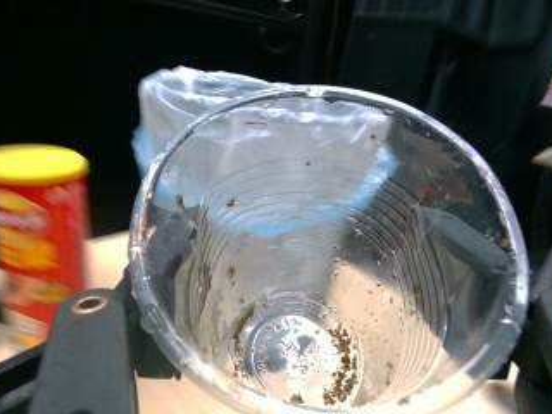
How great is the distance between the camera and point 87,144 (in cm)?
85.8

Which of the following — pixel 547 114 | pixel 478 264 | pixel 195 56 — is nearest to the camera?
pixel 478 264

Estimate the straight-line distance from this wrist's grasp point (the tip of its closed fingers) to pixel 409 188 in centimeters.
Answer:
3.5

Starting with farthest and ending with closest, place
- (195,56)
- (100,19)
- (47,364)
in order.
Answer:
(195,56) → (100,19) → (47,364)

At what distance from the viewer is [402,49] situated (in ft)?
5.10

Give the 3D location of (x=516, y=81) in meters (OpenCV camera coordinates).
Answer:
(0.999, -0.520, 1.551)

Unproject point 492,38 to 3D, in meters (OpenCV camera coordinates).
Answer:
(0.908, -0.706, 1.566)

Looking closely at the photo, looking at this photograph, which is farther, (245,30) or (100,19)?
(245,30)

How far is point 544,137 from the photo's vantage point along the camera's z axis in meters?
1.55

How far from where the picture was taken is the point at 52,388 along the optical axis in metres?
0.05

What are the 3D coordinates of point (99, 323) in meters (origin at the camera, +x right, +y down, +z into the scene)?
(-0.030, 0.020, 0.063)

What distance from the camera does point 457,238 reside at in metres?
0.09

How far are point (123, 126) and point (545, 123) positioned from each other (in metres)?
1.61

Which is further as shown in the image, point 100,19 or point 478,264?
point 100,19

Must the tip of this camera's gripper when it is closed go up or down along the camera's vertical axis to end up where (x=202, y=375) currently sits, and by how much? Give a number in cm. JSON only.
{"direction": "down", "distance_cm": 2.0}

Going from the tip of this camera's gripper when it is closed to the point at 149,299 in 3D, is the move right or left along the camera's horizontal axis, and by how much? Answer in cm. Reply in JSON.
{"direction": "left", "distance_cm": 3.2}

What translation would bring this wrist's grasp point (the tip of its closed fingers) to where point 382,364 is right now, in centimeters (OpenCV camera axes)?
(2.6, 4.4, 0.8)

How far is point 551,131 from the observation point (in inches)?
60.91

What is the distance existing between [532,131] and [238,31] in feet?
4.18

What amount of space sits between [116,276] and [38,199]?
0.830ft

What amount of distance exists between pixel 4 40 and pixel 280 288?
82.7cm

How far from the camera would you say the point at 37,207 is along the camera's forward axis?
0.28m

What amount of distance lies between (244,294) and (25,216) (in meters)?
0.22

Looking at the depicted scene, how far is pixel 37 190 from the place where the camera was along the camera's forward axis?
275 mm

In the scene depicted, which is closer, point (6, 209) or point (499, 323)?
point (499, 323)

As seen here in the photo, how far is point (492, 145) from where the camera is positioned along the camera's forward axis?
5.199 feet

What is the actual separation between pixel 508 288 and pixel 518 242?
0.01 meters
